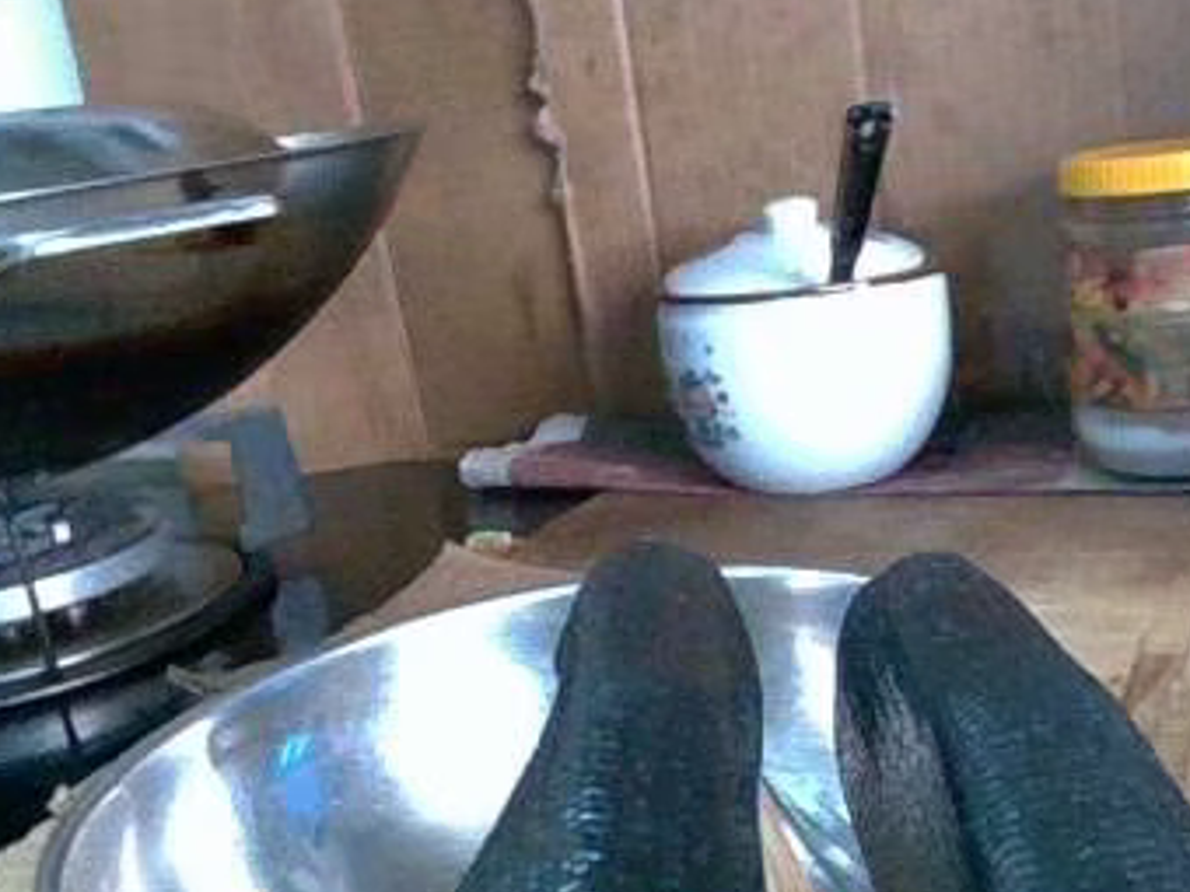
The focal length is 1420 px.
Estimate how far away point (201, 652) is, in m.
0.491
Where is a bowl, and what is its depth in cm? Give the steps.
Pixel: (806, 390)
Endpoints: (672, 400), (950, 373)
Apparent size = √((950 − 672)² + (400 − 373)²) = 279 px
Actual size ≈ 10.9 cm
Depth = focal length × actual size ÷ apparent size = 1420 × 10.9 ÷ 279 = 55.5 cm
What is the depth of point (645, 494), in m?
0.590
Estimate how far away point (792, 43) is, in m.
0.613
